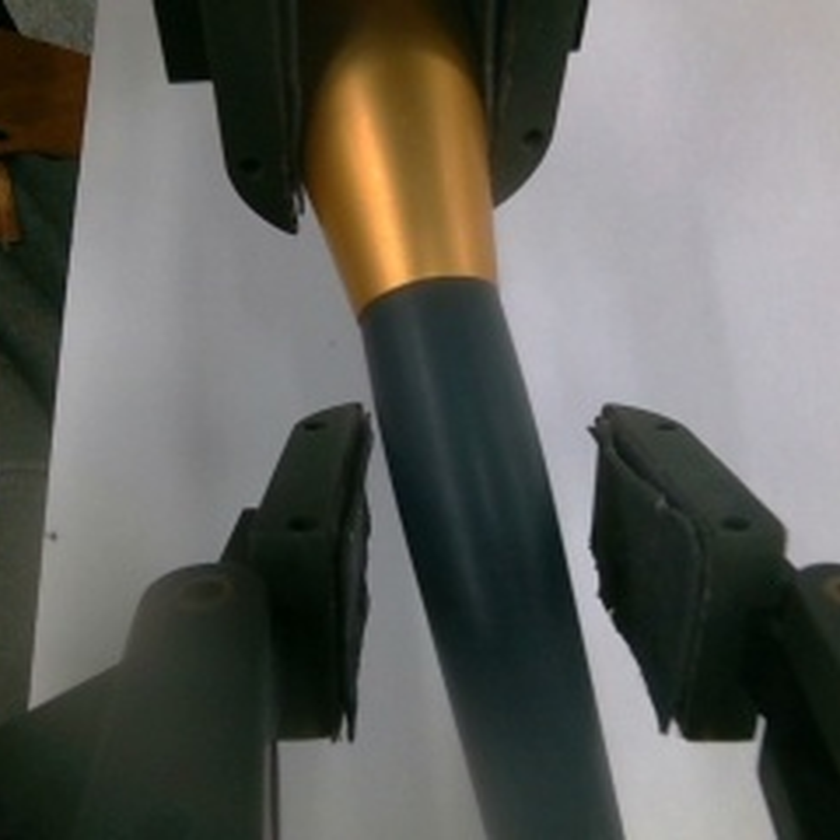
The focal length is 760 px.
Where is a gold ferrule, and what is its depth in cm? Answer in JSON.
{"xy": [397, 134], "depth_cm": 9.3}
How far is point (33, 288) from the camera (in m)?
0.272
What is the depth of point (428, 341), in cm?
8.8
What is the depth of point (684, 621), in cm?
7.4
